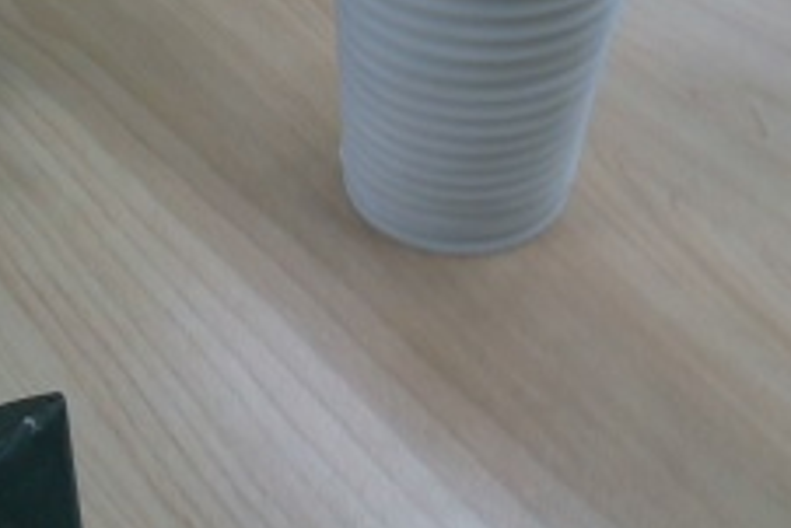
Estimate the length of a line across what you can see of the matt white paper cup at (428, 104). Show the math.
True span ~ 6.7 cm
Endpoints: (341, 104), (589, 104)
Span in pixels = 589 - 341 = 248 px
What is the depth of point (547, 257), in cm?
22.7
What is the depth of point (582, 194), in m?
0.243
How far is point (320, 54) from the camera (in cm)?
28.5
